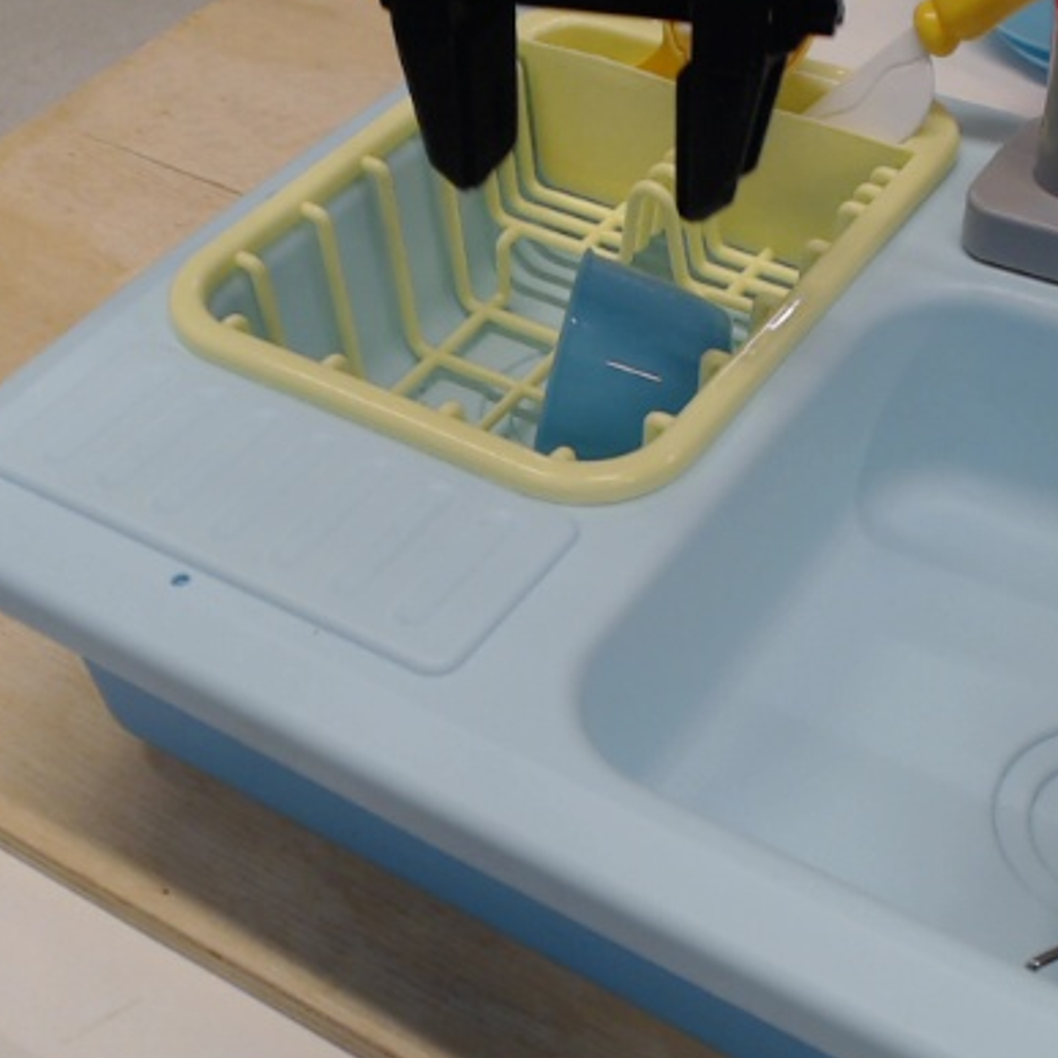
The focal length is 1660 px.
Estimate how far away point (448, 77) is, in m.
0.348
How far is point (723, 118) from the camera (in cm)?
32.9
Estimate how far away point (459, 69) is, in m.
0.351
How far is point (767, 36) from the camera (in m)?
0.325
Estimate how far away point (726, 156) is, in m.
0.334
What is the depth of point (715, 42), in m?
0.321
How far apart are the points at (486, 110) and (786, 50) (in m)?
0.070
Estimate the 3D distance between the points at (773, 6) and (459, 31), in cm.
6.8
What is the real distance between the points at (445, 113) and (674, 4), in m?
0.056
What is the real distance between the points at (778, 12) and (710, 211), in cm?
4.2
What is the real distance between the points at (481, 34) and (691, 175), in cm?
6.1
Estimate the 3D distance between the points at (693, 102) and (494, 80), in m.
0.059
